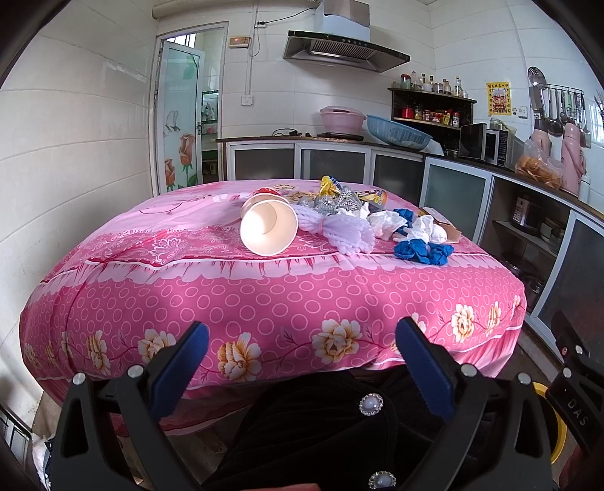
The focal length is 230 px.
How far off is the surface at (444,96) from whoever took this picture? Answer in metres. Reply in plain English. The distance between the lens and the surface at (444,96) is 1.38 meters.
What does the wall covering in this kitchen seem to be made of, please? It seems to be made of glossy ceramic tiles.
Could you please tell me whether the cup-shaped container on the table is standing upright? No, it's on its side.
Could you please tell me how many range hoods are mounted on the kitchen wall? Just one.
